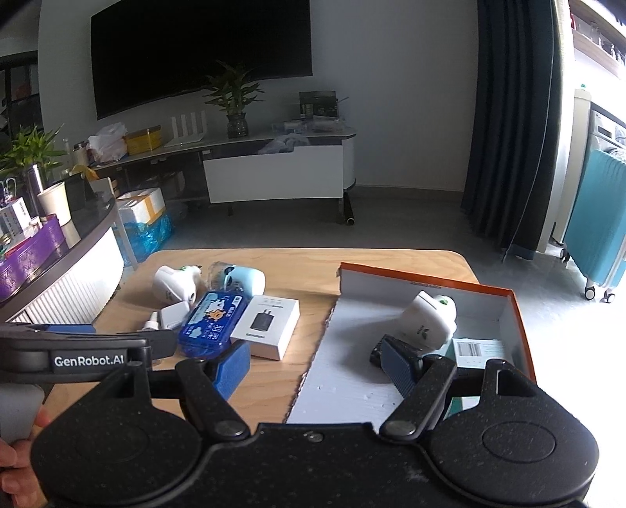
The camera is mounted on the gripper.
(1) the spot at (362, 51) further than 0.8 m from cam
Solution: Yep.
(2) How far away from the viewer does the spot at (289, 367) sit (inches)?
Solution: 11.3 in.
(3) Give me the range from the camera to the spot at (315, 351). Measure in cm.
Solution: 30.2 cm.
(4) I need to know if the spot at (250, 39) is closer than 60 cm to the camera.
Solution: Nope.
